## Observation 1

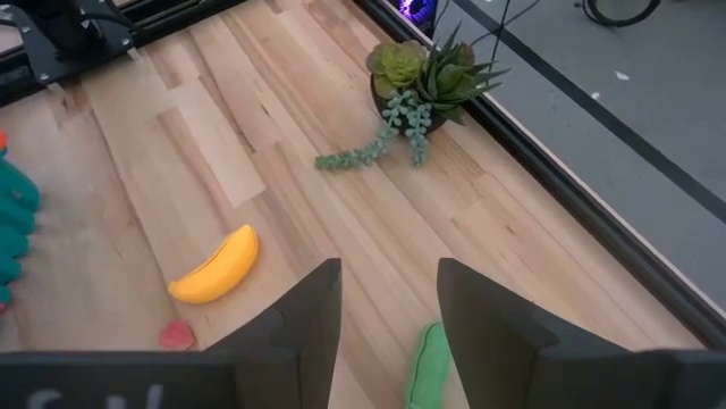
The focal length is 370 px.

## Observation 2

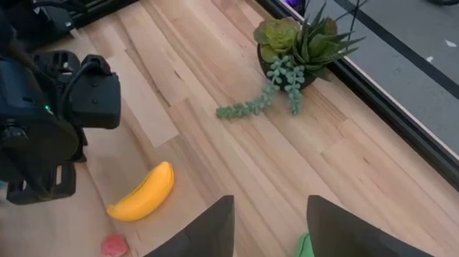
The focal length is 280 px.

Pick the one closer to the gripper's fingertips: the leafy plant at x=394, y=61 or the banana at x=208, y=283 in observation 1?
the banana
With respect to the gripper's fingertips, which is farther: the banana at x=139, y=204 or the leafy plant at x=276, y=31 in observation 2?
the leafy plant
